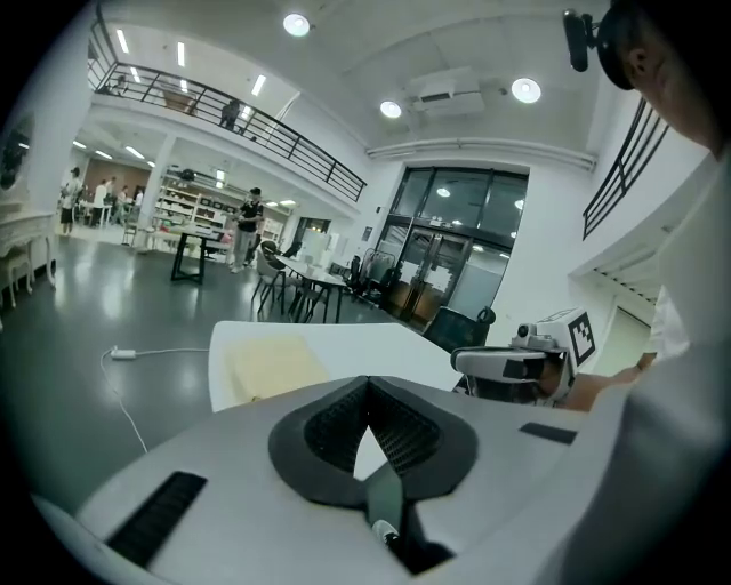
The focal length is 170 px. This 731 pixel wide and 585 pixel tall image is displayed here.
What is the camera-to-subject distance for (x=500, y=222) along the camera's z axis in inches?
127.68

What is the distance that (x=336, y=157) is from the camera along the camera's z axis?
4.462m

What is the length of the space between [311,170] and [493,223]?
497.2 cm

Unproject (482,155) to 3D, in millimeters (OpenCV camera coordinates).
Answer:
(2824, -3347, 3118)

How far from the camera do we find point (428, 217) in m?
4.469

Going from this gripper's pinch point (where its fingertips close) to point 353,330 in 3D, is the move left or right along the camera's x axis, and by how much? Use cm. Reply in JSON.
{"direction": "left", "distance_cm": 8.2}

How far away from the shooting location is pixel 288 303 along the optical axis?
2.865m

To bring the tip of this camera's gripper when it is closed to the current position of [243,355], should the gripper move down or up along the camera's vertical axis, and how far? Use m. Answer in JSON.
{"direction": "down", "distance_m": 0.126}

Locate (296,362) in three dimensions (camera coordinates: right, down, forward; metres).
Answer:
(-0.216, 0.216, 0.484)

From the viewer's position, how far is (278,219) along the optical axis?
6709 mm

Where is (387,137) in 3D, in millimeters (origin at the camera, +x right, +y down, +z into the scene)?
(710, -5412, 4845)

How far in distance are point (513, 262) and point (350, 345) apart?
146.26 inches

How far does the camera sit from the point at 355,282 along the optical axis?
185.21 inches

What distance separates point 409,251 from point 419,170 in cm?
280.0

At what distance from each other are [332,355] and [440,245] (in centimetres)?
422.8

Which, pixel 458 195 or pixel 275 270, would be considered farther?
pixel 458 195

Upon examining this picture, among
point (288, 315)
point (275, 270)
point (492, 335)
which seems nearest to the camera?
point (275, 270)

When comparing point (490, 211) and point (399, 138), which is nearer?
point (490, 211)

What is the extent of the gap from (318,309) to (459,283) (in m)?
3.202

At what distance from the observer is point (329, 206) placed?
5.088 metres

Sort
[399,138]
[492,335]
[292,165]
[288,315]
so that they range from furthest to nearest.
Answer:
[399,138] > [292,165] > [492,335] > [288,315]

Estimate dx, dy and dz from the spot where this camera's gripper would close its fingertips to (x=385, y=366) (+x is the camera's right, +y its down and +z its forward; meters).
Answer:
(0.064, 0.244, 0.548)

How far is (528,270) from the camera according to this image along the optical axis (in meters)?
2.611

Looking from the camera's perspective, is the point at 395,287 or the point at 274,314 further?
the point at 395,287

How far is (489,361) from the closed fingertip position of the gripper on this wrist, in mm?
129

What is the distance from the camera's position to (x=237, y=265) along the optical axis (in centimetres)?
338.0

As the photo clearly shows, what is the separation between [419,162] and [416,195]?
41.25 inches
